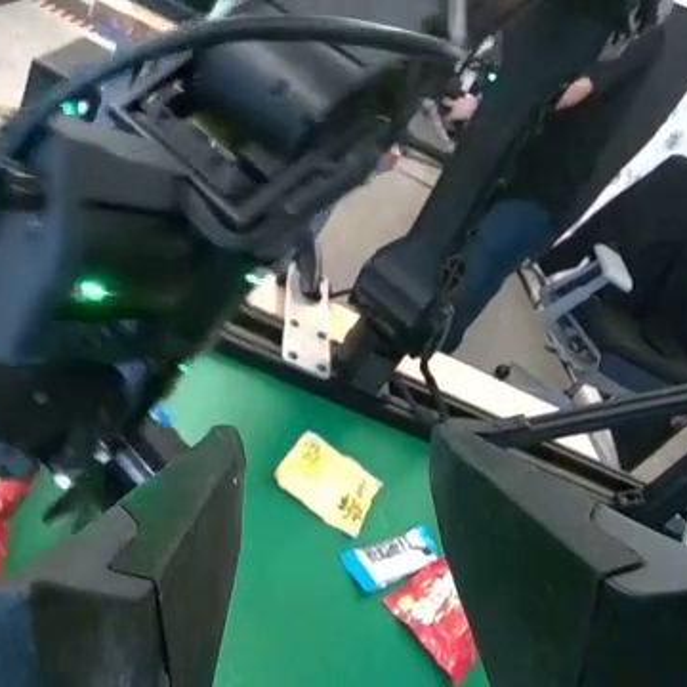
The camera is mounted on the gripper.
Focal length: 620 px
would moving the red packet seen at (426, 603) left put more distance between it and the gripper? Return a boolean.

False

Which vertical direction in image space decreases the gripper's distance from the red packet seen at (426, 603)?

Down.

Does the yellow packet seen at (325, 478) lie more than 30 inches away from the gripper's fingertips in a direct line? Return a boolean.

False

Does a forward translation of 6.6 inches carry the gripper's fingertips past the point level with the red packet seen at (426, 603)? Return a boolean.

False

